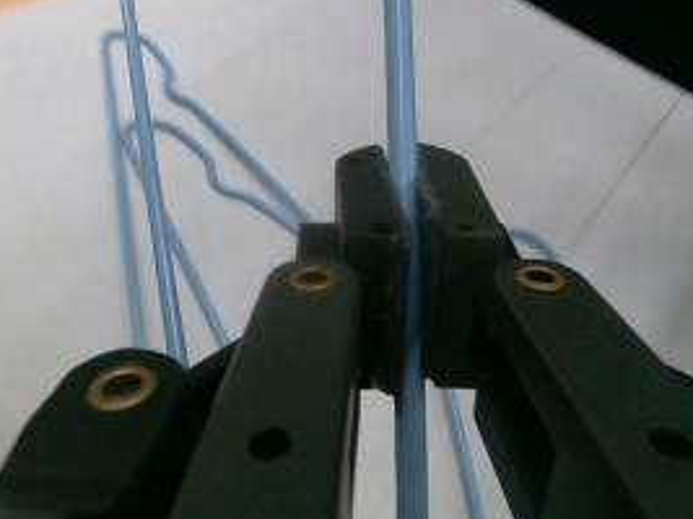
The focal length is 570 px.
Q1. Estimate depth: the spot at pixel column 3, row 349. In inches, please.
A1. 10 inches

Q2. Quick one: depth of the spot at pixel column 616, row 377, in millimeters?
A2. 61 millimeters

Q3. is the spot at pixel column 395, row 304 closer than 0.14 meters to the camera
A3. yes

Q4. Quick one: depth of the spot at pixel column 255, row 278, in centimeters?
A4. 30 centimeters

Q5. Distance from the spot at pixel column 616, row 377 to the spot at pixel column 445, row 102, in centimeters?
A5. 37 centimeters

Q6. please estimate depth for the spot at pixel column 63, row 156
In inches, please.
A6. 13 inches

